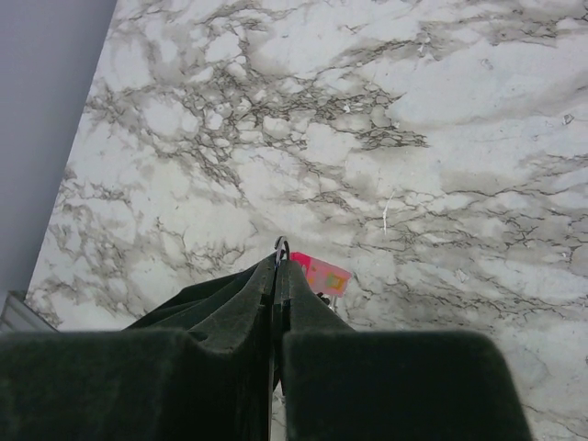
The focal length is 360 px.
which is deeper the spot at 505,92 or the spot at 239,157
The spot at 239,157.
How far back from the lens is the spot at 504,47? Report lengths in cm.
30.3 centimetres.
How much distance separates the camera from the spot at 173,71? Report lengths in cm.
49.7 centimetres.
